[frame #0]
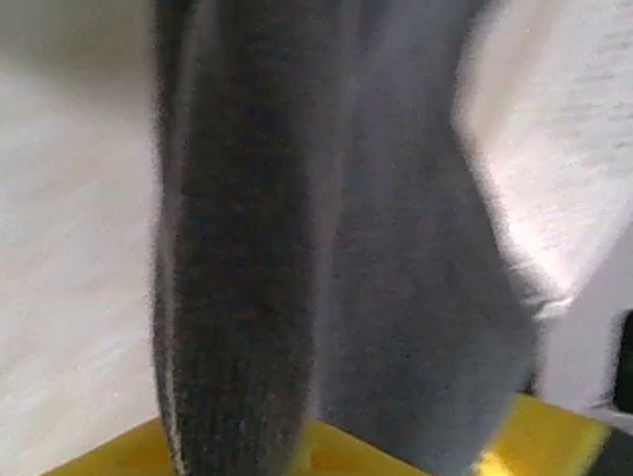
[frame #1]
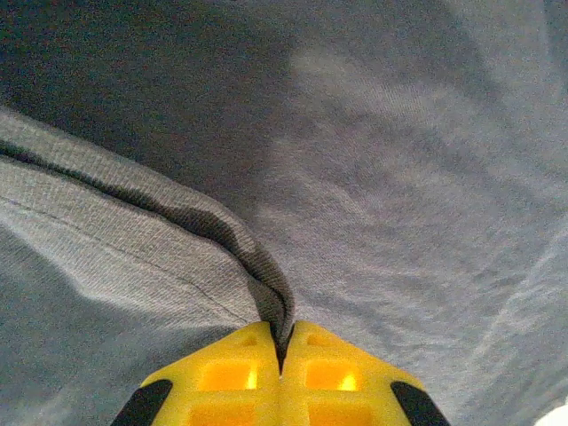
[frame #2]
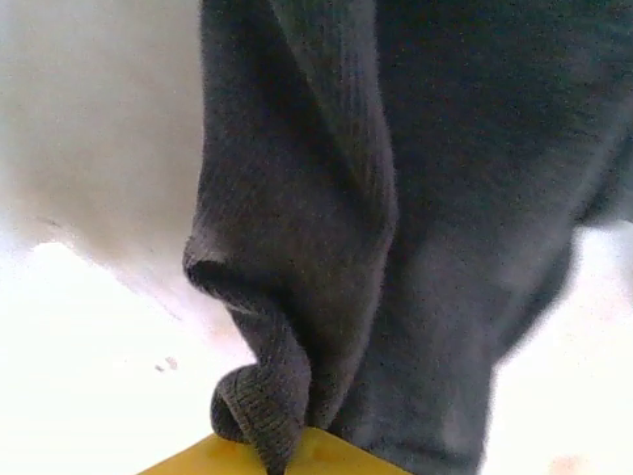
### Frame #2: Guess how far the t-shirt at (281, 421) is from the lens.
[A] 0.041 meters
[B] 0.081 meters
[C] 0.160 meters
B

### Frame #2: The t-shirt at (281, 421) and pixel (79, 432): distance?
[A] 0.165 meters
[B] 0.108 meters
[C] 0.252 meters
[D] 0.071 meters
D

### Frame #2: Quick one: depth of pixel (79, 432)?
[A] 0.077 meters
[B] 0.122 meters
B

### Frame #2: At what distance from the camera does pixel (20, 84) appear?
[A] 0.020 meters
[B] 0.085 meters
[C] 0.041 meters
B

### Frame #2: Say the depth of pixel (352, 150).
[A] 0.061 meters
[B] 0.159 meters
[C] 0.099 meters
C

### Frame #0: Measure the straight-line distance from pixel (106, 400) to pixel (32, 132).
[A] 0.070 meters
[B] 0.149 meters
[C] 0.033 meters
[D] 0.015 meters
B

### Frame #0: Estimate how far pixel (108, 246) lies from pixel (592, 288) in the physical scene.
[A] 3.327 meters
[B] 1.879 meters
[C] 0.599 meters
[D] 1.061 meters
C

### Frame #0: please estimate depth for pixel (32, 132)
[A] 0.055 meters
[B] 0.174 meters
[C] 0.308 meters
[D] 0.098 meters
B

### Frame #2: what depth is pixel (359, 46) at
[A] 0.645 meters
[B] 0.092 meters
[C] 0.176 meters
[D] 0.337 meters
B

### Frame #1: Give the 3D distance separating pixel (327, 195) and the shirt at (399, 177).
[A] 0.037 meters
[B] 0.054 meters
A

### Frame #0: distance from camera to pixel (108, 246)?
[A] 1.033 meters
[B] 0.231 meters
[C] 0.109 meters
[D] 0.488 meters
B

